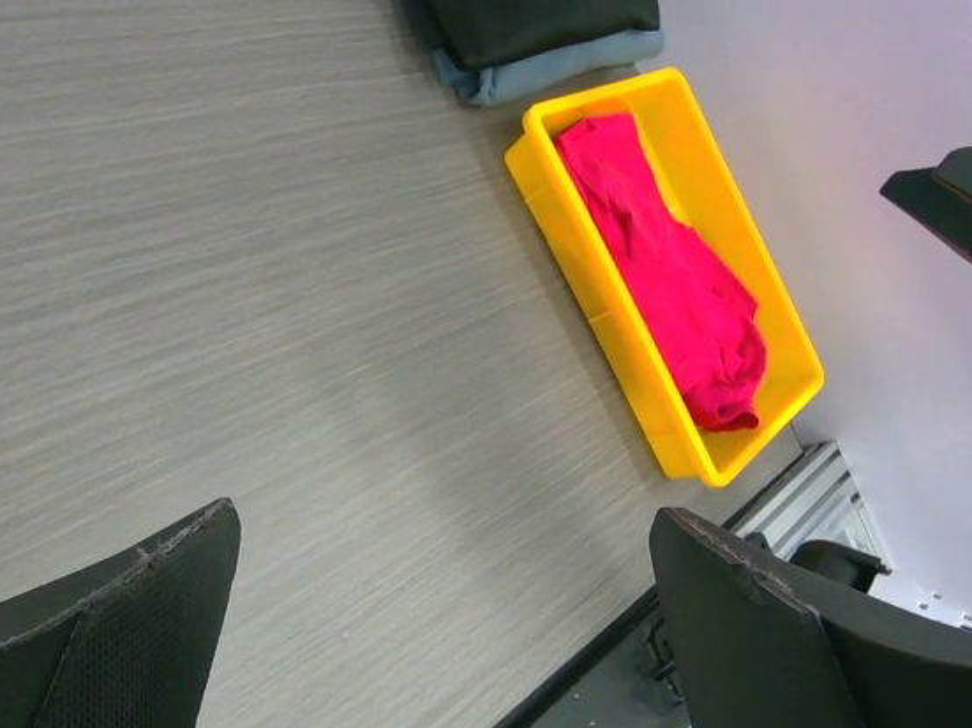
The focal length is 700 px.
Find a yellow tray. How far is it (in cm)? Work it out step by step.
Position in the image: (605, 318)
Endpoints: (580, 90), (760, 450)
Apparent span = sqrt((760 - 580)^2 + (450 - 90)^2) = 402 px
Actual span: about 37.3 cm
Distance = focal length * actual span / apparent span = 700 * 37.3 / 402 = 65.0 cm
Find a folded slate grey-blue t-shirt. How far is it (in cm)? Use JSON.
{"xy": [508, 80], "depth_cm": 59.2}
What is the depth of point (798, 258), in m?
0.80
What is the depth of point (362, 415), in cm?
50.6
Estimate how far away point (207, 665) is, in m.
0.13
